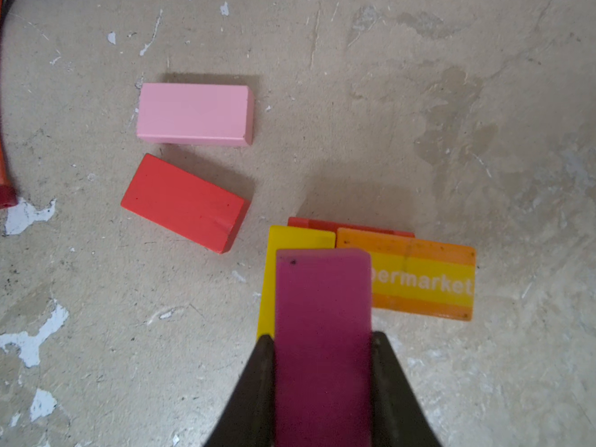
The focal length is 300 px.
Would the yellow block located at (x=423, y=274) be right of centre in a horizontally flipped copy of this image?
No

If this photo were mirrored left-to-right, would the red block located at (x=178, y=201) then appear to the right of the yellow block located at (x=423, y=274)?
Yes

